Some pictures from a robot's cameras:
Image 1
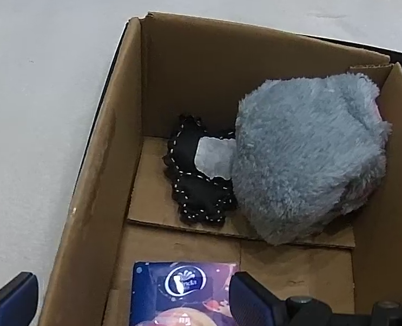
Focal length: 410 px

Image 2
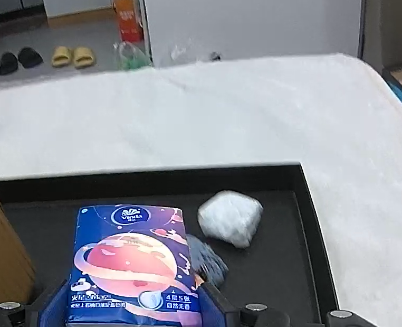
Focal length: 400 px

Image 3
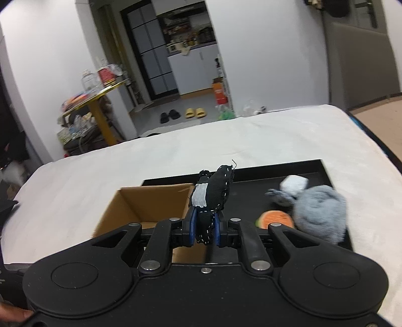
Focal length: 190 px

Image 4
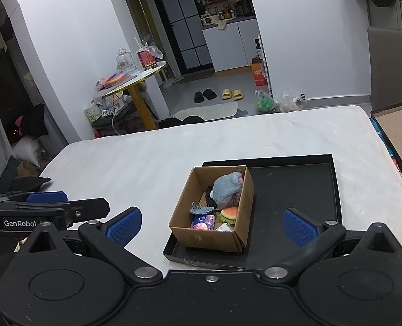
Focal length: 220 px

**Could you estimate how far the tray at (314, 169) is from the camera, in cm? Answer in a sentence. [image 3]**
The depth is 30.6 cm.

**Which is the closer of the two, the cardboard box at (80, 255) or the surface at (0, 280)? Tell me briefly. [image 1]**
Should be the cardboard box at (80, 255).

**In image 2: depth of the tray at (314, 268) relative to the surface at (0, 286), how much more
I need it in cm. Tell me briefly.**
About 6.6 cm further away.

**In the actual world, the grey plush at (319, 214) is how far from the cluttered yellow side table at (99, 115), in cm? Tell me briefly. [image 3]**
About 123.5 cm apart.

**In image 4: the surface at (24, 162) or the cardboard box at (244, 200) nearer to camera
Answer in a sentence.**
That's the cardboard box at (244, 200).

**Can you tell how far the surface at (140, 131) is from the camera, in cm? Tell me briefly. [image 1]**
Somewhere near 23.0 cm.

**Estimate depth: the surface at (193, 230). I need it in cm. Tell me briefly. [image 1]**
About 20.7 cm from the camera.

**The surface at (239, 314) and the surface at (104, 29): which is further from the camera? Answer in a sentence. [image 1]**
It's the surface at (104, 29).

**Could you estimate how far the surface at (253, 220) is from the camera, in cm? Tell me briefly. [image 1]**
18.9 cm from the camera.

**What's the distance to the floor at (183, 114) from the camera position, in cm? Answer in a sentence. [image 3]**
The floor at (183, 114) sits about 197.7 cm away.

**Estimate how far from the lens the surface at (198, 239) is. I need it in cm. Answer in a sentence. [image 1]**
It's about 20.9 cm away.

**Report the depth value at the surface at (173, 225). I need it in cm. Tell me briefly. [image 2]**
Maybe 14.4 cm.

